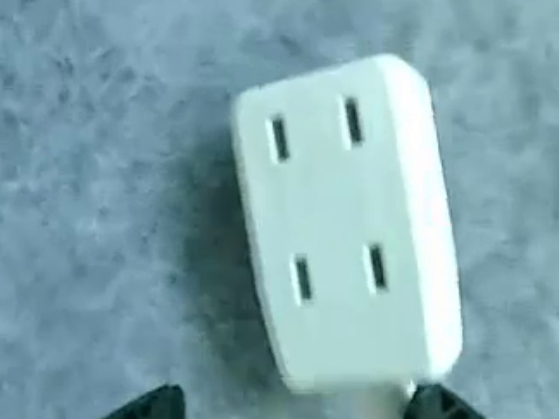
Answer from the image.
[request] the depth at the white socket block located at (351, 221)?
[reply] 11.8 cm
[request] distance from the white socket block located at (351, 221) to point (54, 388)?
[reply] 5.9 cm
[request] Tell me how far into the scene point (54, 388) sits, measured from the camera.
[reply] 13.1 cm
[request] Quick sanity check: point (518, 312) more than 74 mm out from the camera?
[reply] yes
